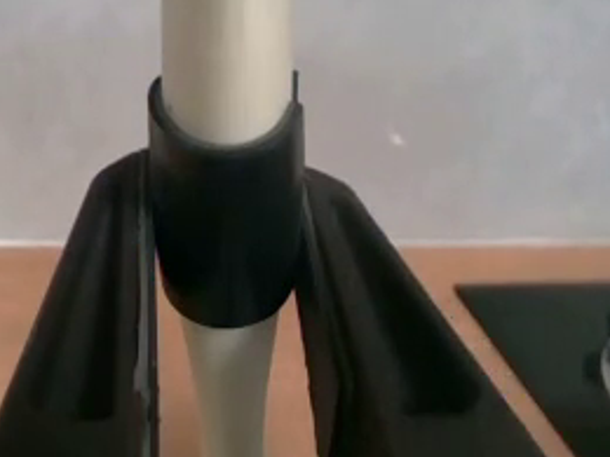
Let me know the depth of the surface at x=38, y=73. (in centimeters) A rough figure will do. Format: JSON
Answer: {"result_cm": 61}
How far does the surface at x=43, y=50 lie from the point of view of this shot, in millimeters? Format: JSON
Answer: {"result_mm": 596}
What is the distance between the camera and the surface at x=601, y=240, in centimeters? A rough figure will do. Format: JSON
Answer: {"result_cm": 97}
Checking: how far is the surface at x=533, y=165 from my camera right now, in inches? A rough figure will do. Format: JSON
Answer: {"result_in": 34}
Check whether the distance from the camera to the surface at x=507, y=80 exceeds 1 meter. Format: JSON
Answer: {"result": false}
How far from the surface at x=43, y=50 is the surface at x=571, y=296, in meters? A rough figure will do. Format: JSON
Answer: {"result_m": 0.58}
